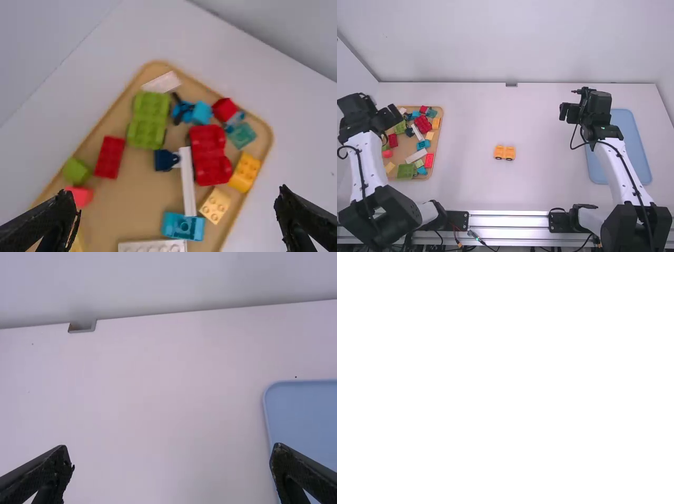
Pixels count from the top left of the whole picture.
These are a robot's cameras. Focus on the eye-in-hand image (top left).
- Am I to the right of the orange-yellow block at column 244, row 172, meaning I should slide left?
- No
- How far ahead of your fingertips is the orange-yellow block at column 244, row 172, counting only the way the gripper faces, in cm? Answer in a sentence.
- Moving straight along its axis, the tool tip reaches the level of the orange-yellow block at column 244, row 172 after 19 cm.
